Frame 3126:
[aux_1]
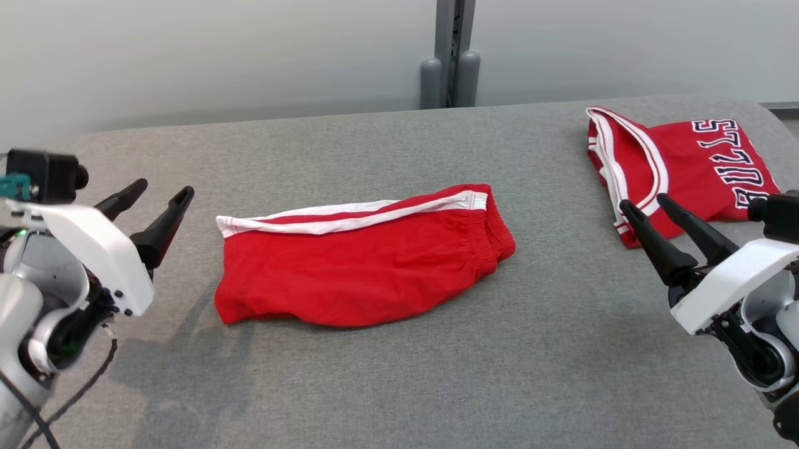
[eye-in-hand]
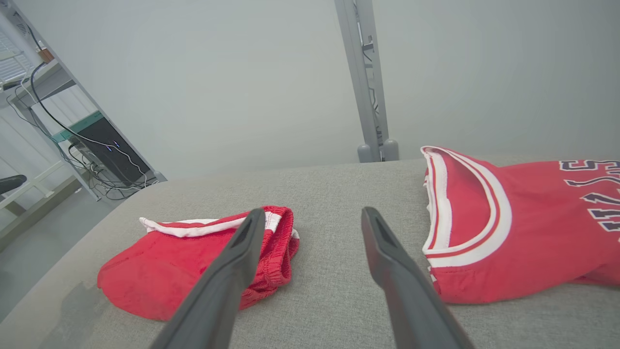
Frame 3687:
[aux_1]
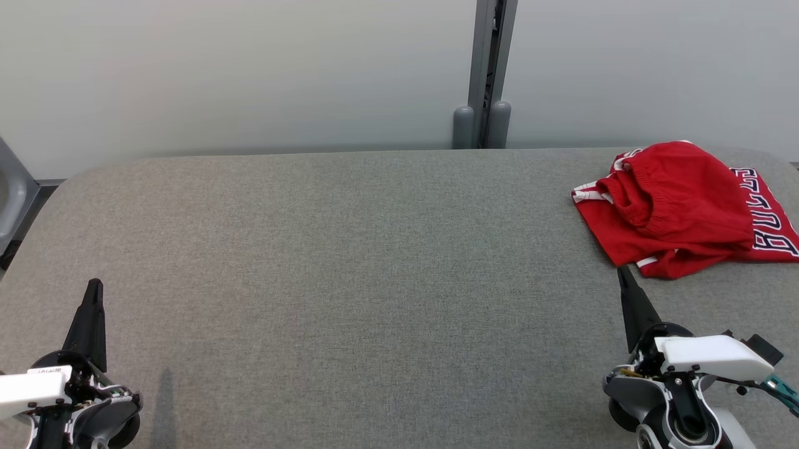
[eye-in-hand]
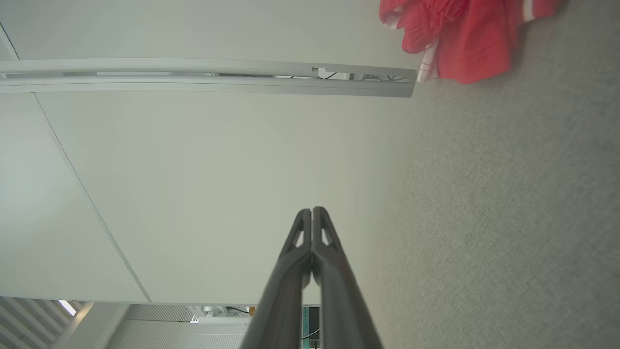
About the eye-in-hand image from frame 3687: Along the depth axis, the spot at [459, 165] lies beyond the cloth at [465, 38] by 5.8 centimetres.
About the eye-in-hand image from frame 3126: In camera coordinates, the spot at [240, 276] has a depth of 7.9 centimetres.
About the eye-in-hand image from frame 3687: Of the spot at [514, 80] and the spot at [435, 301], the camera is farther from the spot at [435, 301].
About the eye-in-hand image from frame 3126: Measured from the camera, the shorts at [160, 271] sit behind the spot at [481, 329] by 10.3 centimetres.
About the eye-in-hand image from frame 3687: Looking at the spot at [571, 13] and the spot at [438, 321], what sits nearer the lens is the spot at [571, 13].
